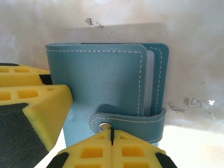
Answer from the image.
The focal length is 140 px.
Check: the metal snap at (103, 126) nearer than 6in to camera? Yes.
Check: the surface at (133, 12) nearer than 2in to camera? No.
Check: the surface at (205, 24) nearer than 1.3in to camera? No.
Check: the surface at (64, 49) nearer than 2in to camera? No.
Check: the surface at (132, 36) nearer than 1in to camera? No.
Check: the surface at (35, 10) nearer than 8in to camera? Yes.
